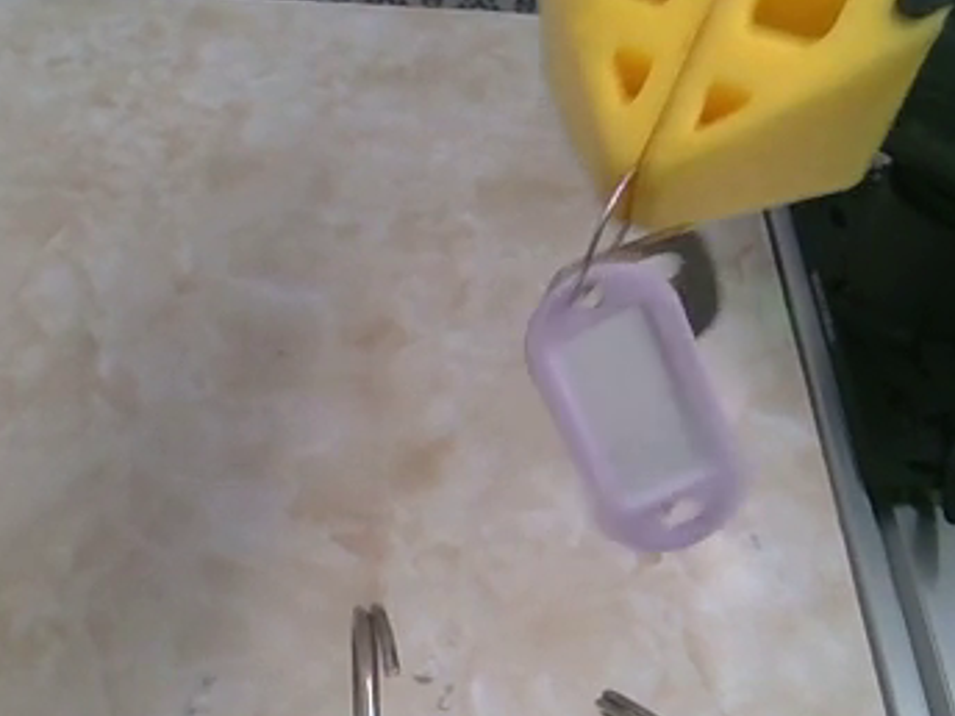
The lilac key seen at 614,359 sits 147 millimetres from the camera.
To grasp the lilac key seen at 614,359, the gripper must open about 21 millimetres.
